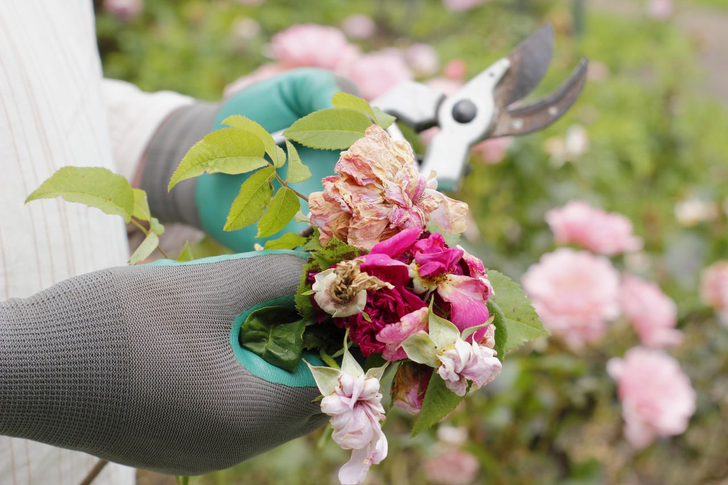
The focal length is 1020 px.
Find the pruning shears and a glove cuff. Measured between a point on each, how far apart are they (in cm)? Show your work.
Pruning shears: pixel (480, 107), depth: about 57.3 cm
Glove cuff: pixel (169, 160), depth: about 62.5 cm
Difference in the image plane: about 18.6 cm
Depth difference = 62.5 - 57.3 = 5.2 cm
Straight-line distance = sqrt(difference in the image plane^2 + depth difference^2) = sqrt(18.6^2 + 5.2^2) = 19.3 cm
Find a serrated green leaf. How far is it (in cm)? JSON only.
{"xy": [90, 189], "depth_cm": 42.4}
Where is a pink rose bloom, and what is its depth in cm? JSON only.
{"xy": [380, 194], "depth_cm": 40.2}
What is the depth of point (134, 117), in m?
0.645
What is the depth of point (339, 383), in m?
0.395
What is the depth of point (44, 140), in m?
0.473
